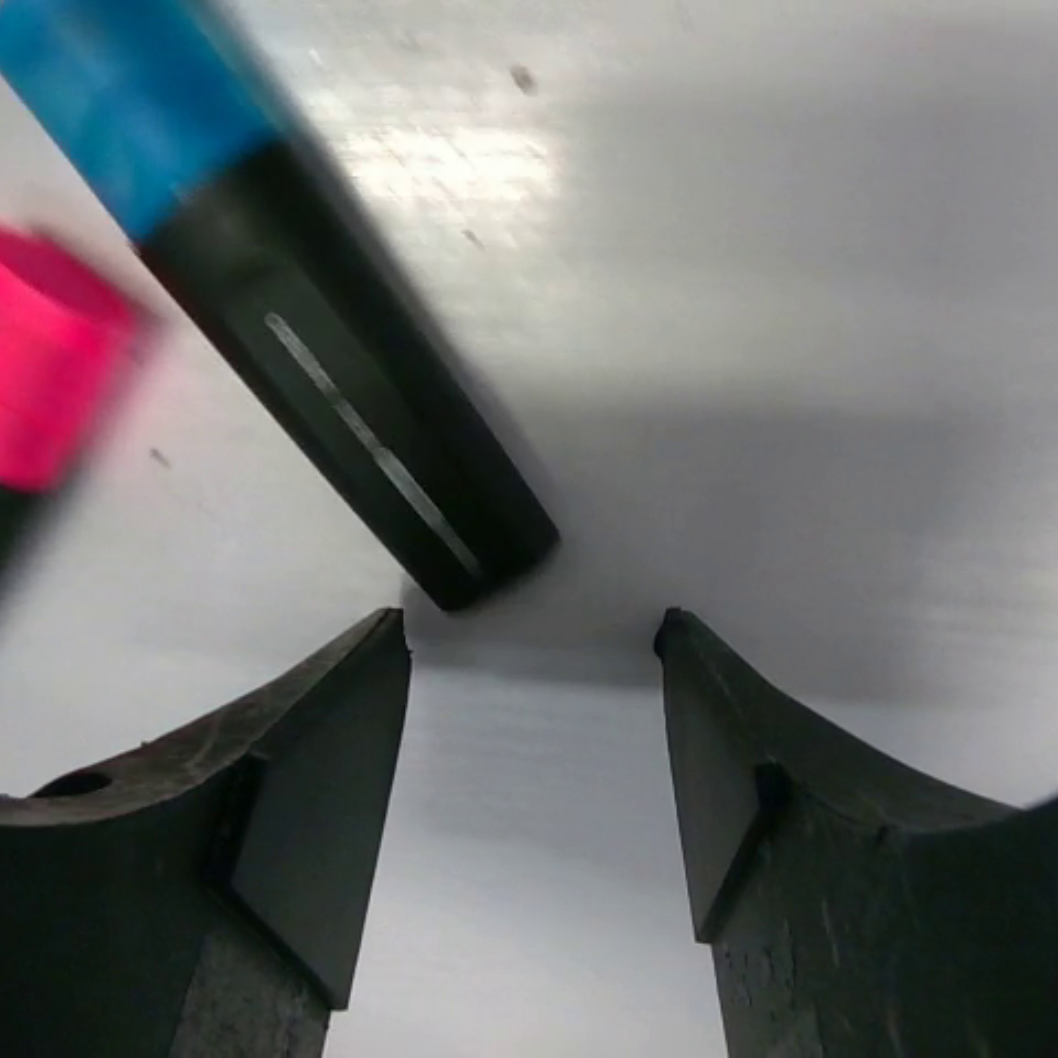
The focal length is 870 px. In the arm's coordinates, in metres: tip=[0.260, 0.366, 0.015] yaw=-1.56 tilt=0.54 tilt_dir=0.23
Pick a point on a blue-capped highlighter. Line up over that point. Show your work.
Blue-capped highlighter: at (142, 87)
Spot straight below the gripper: (532, 633)
Offset right in the image ≈ -0.046 m
Offset up in the image ≈ 0.084 m
Image right, in the arm's axes = (cos(yaw), sin(yaw)) = (cos(-1.56), sin(-1.56)) = (0.011, -1.000)
Image up, in the arm's axes = (-sin(yaw), cos(yaw)) = (1.000, 0.011)
Move = offset right × image right + offset up × image up = -0.046 × (0.011, -1.000) + 0.084 × (1.000, 0.011) = (0.083, 0.047) m
Target = tip + move = (0.260, 0.366) + (0.083, 0.047) = (0.343, 0.413) m
Distance to move = √(0.083² + 0.047²) = 0.095 m
Lined up to begin with (within 0.02 m)? 0.095 ≥ 0.02, so no
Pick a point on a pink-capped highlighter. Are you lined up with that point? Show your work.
Pink-capped highlighter: at (25, 336)
Spot straight below the gripper: (532, 633)
Offset right in the image ≈ -0.070 m
Offset up in the image ≈ 0.052 m
Image right, in the arm's axes = (cos(yaw), sin(yaw)) = (cos(-1.56), sin(-1.56)) = (0.011, -1.000)
Image up, in the arm's axes = (-sin(yaw), cos(yaw)) = (1.000, 0.011)
Move = offset right × image right + offset up × image up = -0.070 × (0.011, -1.000) + 0.052 × (1.000, 0.011) = (0.051, 0.071) m
Target = tip + move = (0.260, 0.366) + (0.051, 0.071) = (0.311, 0.437) m
Distance to move = √(0.051² + 0.071²) = 0.087 m
Lined up (within 0.02 m)? 0.087 ≥ 0.02, so no
